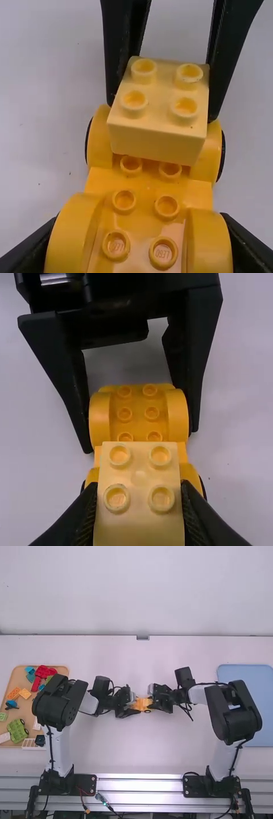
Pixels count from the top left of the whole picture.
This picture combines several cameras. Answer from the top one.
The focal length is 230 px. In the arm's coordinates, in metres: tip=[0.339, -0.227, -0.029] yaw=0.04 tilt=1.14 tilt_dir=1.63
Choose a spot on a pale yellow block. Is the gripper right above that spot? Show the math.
Pale yellow block: at (157, 142)
Where the gripper would land: (138, 228)
Gap right in the image ~ 0.009 m
Gap up in the image ~ 0.017 m
Image right, in the arm's axes = (cos(yaw), sin(yaw)) = (cos(0.04), sin(0.04)) = (0.999, 0.040)
Image up, in the arm's axes = (-sin(yaw), cos(yaw)) = (-0.040, 0.999)
Move = gap right * image right + gap up * image up = 0.009 * (0.999, 0.040) + 0.017 * (-0.040, 0.999) = (0.008, 0.017) m
Target = tip + move = (0.339, -0.227) + (0.008, 0.017) = (0.347, -0.210) m
Distance to move = sqrt(0.008**2 + 0.017**2) = 0.019 m
Lined up (within 0.02 m)? 0.019 < 0.02, so yes
